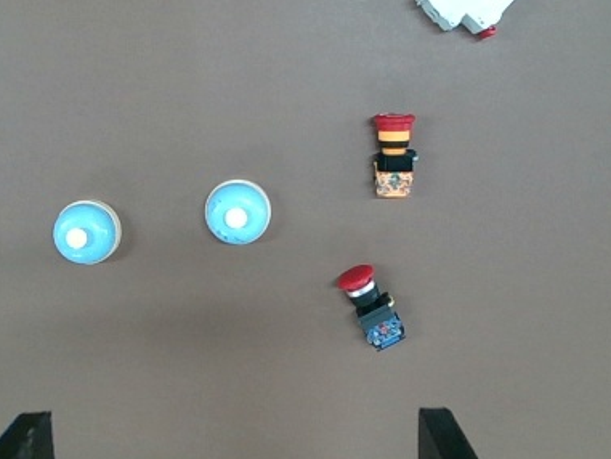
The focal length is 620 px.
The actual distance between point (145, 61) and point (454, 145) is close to 31.1 centimeters.
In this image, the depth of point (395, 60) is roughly 59.0 centimeters.
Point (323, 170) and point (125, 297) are 23.9 centimeters apart.
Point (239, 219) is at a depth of 58.2 centimeters.
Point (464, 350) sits 64.3 centimeters from the camera.
